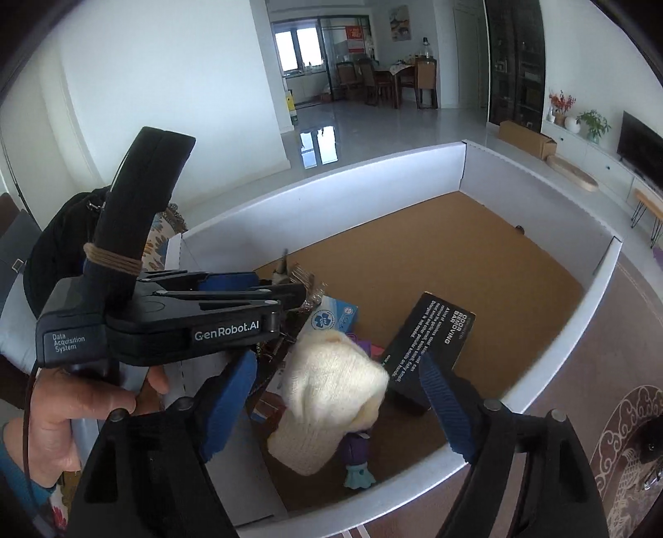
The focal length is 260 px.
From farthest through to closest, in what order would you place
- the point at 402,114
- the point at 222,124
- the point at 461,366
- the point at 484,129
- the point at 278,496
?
the point at 402,114 → the point at 484,129 → the point at 222,124 → the point at 461,366 → the point at 278,496

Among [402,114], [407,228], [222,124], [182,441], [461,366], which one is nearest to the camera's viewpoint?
[182,441]

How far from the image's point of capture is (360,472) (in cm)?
16.6

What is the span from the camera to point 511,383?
7.49 inches

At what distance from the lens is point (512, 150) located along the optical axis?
1.801 meters

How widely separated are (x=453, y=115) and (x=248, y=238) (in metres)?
3.651

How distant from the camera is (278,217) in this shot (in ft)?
0.947

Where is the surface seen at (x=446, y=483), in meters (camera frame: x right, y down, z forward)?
(0.087, 0.157, 0.142)

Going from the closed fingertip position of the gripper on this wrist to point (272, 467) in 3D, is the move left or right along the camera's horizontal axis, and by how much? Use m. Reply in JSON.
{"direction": "left", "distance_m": 0.059}

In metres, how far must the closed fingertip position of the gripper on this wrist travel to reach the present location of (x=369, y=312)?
0.142

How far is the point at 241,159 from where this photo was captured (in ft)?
5.294

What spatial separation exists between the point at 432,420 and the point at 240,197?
179.7 cm

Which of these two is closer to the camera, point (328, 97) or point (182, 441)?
point (182, 441)

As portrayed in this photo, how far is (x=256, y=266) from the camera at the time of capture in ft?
1.041

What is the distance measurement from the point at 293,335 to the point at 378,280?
0.124 meters

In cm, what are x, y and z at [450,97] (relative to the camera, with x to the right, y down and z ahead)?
(170.8, -279.1, 276.4)

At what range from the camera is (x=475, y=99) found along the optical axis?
274.4 centimetres

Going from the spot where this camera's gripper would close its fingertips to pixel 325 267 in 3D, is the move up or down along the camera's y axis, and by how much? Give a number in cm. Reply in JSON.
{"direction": "up", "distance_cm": 5.8}

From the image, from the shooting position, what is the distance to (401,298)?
272 millimetres

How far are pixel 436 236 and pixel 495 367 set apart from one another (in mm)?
189

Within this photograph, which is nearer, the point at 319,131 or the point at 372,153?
the point at 372,153

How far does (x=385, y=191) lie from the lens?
0.331 m

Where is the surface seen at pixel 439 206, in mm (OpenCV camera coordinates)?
(162, -123, 366)

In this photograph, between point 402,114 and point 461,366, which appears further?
point 402,114

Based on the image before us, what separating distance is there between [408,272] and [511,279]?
13.5 centimetres

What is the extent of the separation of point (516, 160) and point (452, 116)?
4.784 ft

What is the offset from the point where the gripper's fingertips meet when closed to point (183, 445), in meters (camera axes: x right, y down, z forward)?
(-0.045, 0.010, -0.077)
